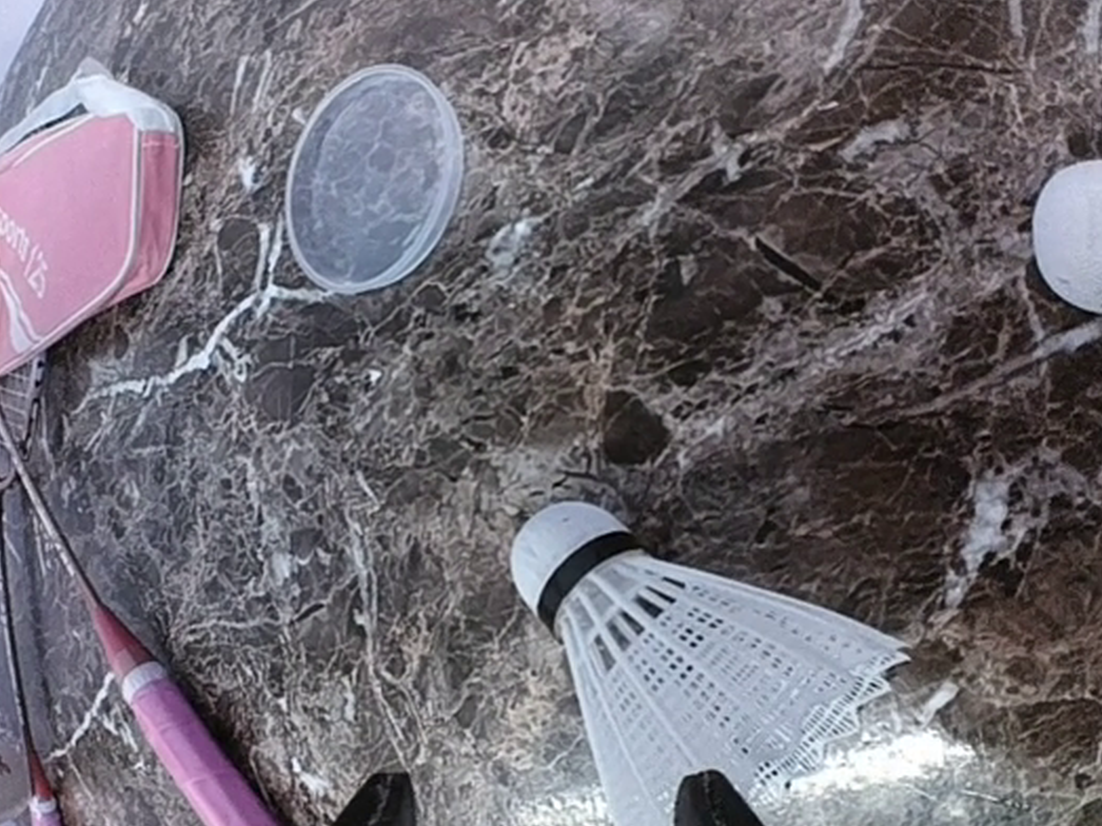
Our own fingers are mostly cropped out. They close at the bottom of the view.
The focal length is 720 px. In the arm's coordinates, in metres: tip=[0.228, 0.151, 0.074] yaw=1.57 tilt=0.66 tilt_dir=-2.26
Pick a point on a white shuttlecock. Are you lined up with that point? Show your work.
White shuttlecock: pixel (700, 671)
Where the gripper would land, going straight down: (658, 706)
Gap right in the picture: about 0.007 m
Gap up in the picture: about 0.008 m
Picture right, in the arm's axes = (cos(yaw), sin(yaw)) = (cos(1.57), sin(1.57)) = (0.001, 1.000)
Picture up, in the arm's axes = (-sin(yaw), cos(yaw)) = (-1.000, 0.001)
Move = gap right * picture right + gap up * picture up = 0.007 * (0.001, 1.000) + 0.008 * (-1.000, 0.001) = (-0.008, 0.007) m
Goal = tip + move = (0.228, 0.151) + (-0.008, 0.007) = (0.220, 0.158) m
Length of the move = sqrt((-0.008)^2 + 0.007^2) = 0.011 m
Lined up (within 0.02 m)? 0.011 < 0.02, so yes
